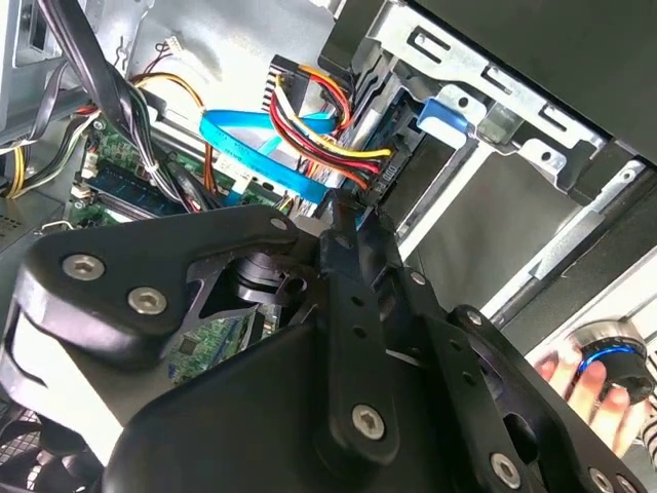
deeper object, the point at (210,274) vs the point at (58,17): The point at (58,17).
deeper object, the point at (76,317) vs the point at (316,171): The point at (316,171).
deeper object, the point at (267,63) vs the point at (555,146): The point at (267,63).
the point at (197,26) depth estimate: 26.4 cm.
